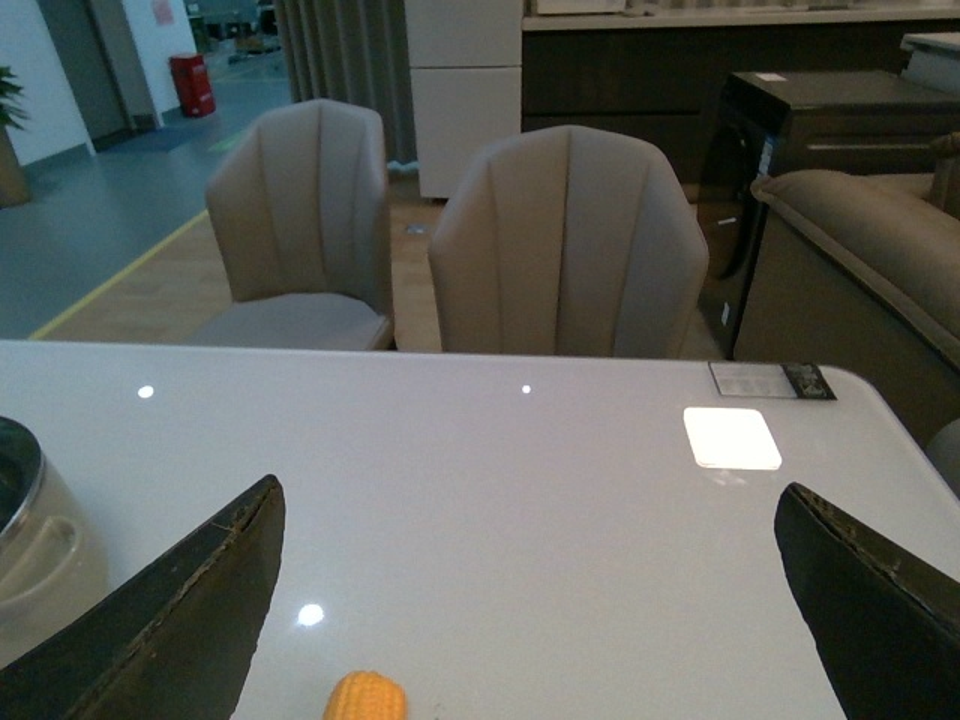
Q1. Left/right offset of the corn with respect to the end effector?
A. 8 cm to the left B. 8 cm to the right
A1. A

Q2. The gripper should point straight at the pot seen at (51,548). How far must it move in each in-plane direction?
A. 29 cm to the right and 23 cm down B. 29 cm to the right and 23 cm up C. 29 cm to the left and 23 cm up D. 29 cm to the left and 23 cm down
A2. D

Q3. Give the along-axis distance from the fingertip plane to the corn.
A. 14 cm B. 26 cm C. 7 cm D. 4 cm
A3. A

